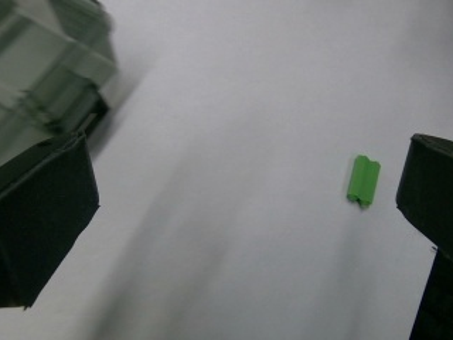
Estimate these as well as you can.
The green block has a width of 13 millimeters.
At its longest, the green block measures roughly 24 millimeters.
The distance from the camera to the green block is 163 millimeters.
